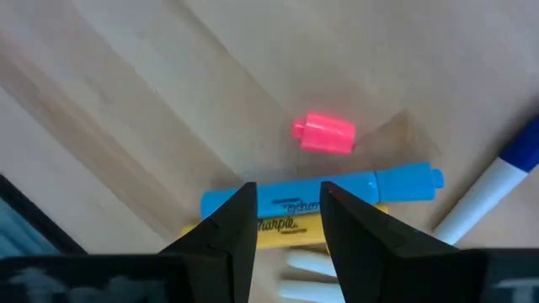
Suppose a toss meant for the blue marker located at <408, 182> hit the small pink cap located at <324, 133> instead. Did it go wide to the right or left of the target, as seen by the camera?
left
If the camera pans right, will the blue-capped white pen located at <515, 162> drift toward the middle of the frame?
yes
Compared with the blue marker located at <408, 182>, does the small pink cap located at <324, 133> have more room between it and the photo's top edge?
no
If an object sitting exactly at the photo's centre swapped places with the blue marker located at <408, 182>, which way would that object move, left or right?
right
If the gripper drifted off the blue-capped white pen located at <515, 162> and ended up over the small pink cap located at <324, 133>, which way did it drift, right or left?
left
